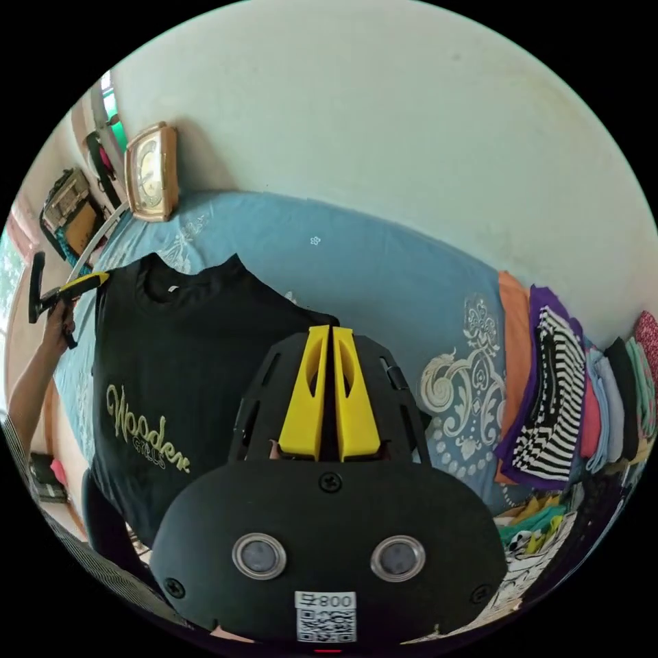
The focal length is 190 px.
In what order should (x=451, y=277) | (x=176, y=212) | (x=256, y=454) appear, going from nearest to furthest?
(x=256, y=454), (x=451, y=277), (x=176, y=212)

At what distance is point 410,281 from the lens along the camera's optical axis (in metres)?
0.364

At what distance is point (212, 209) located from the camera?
456 millimetres

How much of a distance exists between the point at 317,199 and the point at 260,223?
169mm

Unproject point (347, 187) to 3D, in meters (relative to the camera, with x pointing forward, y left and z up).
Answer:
(0.392, -0.038, 0.358)

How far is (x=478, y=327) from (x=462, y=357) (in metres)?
0.087

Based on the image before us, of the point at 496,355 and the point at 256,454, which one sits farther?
the point at 496,355

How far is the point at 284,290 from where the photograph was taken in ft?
1.169

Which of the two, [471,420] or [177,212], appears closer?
[471,420]

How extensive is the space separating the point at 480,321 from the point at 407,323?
18.3 cm

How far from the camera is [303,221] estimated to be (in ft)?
1.371

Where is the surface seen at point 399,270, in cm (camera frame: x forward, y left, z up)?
(37.2, -14.0, 13.1)

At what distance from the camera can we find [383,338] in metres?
0.326

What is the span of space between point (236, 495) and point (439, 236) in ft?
1.848

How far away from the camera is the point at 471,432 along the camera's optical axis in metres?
0.267

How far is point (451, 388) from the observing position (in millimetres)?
296

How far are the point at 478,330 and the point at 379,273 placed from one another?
24.3 centimetres

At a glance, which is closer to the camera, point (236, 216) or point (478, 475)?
point (478, 475)

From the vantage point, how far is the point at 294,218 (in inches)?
16.59

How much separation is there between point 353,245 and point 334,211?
13.0 centimetres

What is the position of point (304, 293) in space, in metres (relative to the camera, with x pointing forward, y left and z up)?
(0.353, 0.051, 0.075)

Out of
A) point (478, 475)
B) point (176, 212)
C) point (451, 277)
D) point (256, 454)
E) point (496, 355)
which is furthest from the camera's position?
point (176, 212)

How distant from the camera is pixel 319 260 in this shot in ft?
1.237
